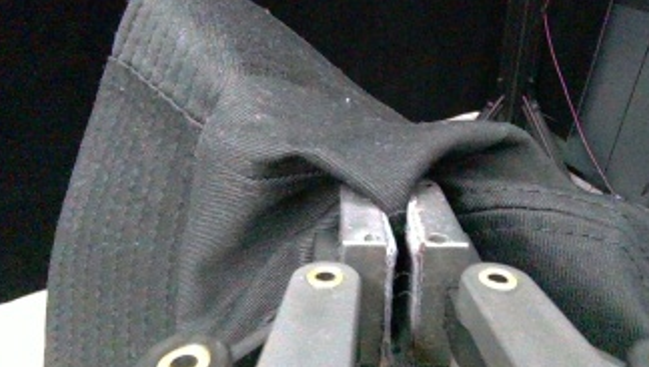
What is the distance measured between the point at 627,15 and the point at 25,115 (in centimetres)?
143.6

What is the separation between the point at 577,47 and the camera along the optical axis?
3.968 ft

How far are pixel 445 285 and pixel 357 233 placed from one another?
0.018 meters

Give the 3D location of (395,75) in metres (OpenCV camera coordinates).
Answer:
(0.212, -0.321, 1.279)

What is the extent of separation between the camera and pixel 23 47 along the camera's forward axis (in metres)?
0.861

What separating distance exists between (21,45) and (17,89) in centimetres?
9.4

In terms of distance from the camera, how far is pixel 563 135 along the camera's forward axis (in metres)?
1.375

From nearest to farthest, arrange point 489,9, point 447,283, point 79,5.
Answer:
point 447,283, point 79,5, point 489,9

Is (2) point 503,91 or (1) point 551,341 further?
(2) point 503,91

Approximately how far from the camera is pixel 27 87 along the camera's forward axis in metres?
0.903

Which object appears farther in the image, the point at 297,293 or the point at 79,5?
the point at 79,5

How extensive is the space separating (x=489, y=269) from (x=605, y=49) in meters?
1.362

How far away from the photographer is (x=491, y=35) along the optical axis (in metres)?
1.322

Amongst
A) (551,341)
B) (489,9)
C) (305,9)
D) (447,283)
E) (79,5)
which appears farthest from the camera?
(489,9)

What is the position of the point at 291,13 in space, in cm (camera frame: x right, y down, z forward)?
(-7.9, -41.4, 105.3)

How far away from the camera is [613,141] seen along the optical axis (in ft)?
4.085

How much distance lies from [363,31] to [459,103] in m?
0.475

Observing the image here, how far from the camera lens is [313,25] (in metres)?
1.092

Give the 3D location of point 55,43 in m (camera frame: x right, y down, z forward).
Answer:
(-0.537, -0.280, 0.879)

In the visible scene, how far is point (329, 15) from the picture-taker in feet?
3.583

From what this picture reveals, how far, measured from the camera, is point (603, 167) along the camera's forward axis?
131.1 cm

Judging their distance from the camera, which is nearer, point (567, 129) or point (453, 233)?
point (453, 233)
